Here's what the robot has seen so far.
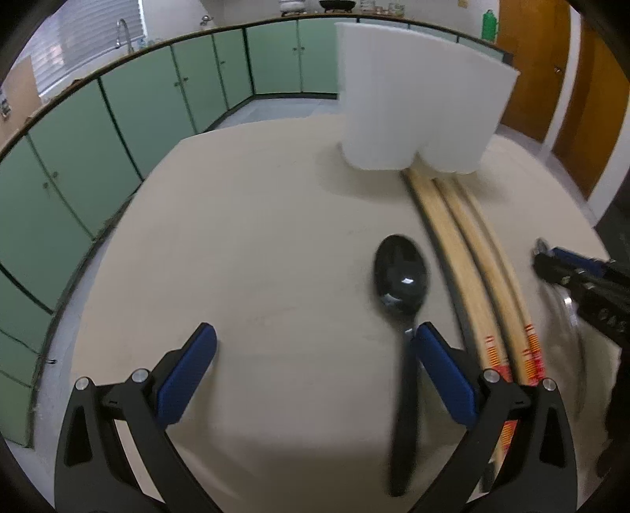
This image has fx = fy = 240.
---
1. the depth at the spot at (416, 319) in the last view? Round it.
5 in.
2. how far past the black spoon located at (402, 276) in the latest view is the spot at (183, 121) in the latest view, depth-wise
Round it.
41 in.
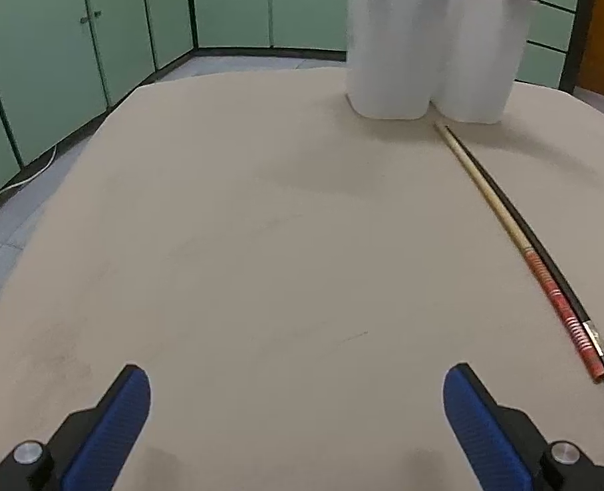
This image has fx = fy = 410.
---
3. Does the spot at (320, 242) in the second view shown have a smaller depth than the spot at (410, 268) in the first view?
No.
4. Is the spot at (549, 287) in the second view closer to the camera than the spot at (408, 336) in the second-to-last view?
No.
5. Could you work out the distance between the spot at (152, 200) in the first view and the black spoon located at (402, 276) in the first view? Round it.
9 in.
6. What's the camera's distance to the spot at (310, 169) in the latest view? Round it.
10 in.
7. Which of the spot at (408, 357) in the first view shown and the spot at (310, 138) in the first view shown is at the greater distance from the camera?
The spot at (310, 138) in the first view shown.
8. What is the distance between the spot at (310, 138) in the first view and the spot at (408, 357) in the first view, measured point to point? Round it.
9 in.
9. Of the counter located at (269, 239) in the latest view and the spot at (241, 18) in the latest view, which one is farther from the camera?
The spot at (241, 18) in the latest view.
